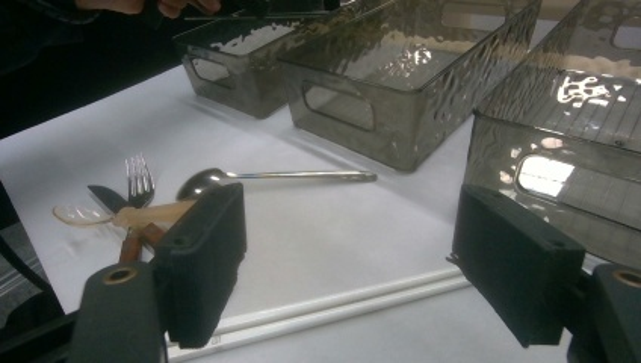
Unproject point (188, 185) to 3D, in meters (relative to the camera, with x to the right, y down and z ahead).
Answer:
(-0.121, 0.003, 0.302)

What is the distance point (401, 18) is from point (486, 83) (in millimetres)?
169

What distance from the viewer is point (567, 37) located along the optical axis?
322mm

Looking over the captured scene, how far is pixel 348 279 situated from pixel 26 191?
349mm

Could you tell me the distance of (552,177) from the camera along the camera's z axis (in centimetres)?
24.1

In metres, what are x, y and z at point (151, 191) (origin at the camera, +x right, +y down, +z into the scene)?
(-0.159, 0.009, 0.309)

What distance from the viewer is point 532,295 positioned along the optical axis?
0.233ft

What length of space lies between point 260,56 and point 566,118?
0.999 feet

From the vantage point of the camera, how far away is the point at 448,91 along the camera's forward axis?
265 mm

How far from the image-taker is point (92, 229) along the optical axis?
0.929 feet

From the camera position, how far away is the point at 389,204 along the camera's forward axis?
25.8 cm

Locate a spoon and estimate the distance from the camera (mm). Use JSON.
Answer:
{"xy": [257, 176], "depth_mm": 300}

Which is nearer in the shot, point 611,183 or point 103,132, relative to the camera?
point 611,183

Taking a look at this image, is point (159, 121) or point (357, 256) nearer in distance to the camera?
point (357, 256)

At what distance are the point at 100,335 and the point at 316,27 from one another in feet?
1.31

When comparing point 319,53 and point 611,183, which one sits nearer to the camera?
point 611,183

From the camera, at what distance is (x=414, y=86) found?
39.0 cm

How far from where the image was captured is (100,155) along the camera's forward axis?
37.2 centimetres
